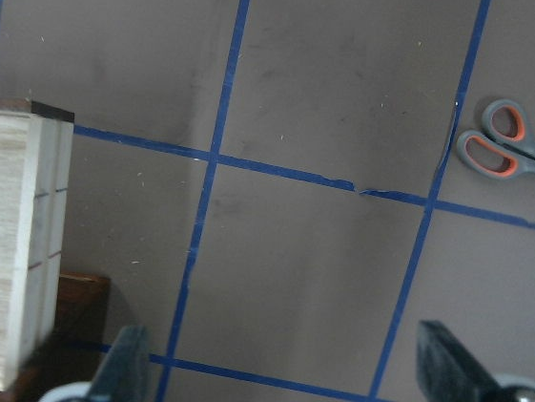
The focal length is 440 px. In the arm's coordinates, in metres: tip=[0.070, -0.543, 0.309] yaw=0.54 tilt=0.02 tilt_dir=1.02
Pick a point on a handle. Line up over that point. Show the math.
Handle: at (523, 141)
Where the gripper would land: (254, 200)
Offset right in the picture ≈ 0.282 m
Offset up in the picture ≈ 0.057 m
Picture right, in the arm's axes = (cos(yaw), sin(yaw)) = (cos(0.54), sin(0.54)) = (0.858, 0.514)
Picture up, in the arm's axes = (-sin(yaw), cos(yaw)) = (-0.514, 0.858)
Move = offset right × picture right + offset up × picture up = 0.282 × (0.858, 0.514) + 0.057 × (-0.514, 0.858) = (0.213, 0.194) m
Goal = tip + move = (0.070, -0.543) + (0.213, 0.194) = (0.283, -0.349) m
Length of the move = √(0.213² + 0.194²) = 0.288 m
Lined up already (within 0.02 m)? 0.288 ≥ 0.02, so no
